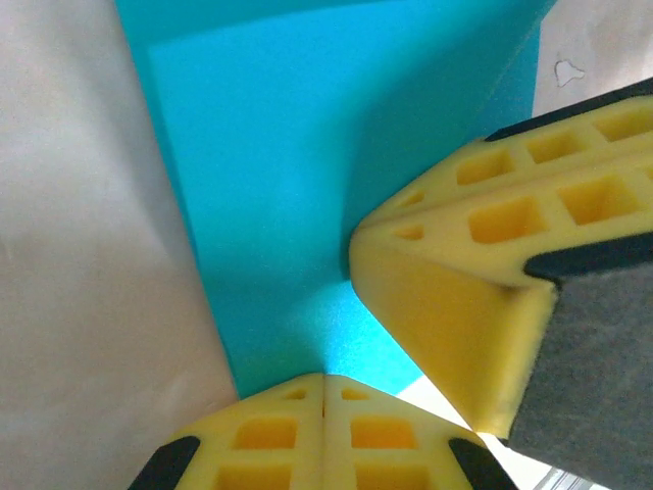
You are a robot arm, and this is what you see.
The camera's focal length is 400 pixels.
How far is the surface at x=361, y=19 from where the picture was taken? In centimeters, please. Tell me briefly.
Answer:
6.7 centimeters or so.
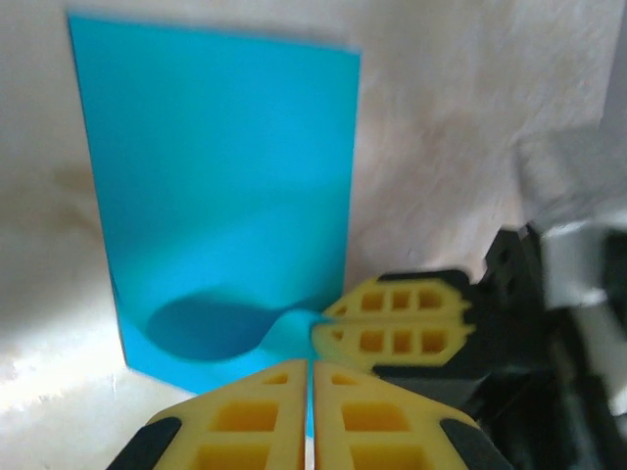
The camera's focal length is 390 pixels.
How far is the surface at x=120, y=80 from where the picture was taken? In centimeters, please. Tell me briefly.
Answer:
10.0 centimeters or so.
